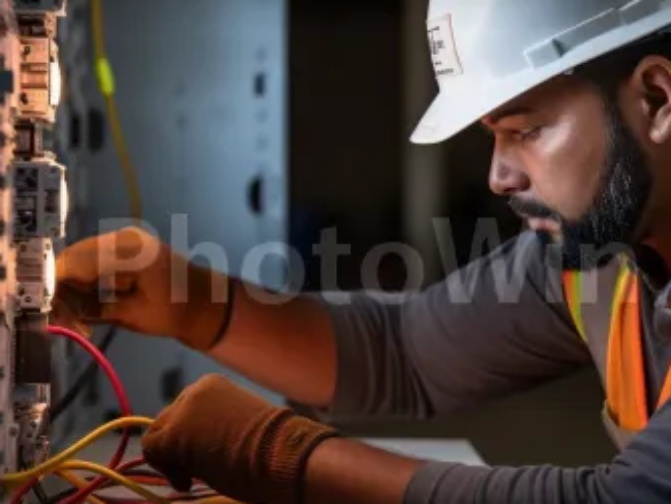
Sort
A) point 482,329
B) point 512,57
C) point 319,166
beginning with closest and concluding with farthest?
point 512,57, point 482,329, point 319,166

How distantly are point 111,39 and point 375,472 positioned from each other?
3.26 feet

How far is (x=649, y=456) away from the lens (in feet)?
3.60

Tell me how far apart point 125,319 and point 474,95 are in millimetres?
600

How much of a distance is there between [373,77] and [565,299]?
797 centimetres

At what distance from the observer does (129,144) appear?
6.33 ft

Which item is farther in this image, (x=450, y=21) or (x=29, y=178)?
(x=450, y=21)

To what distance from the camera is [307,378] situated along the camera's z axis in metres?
1.76

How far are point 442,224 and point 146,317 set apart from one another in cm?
99

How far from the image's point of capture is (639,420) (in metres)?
1.51

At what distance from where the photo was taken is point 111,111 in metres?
1.88

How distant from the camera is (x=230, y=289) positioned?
5.68 feet

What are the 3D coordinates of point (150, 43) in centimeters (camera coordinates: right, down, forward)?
(-28, -32, 192)

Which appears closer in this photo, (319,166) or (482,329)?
(482,329)

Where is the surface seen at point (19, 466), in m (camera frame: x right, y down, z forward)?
(-0.30, 0.20, 1.19)

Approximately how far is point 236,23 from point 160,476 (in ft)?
2.64

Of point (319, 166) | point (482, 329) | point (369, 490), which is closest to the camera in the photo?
point (369, 490)

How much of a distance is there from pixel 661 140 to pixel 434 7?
0.30 meters

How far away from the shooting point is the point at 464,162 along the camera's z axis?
8.93m

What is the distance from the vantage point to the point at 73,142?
1.74 metres

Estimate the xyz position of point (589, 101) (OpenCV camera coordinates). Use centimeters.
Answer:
(28, -16, 136)

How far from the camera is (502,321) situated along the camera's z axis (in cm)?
174
